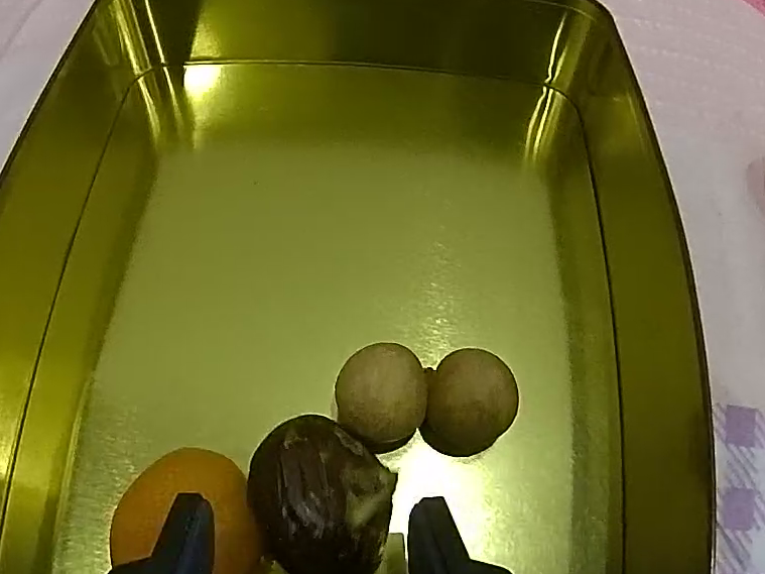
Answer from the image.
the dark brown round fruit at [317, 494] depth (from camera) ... 128 mm
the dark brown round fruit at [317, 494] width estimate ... 37 mm
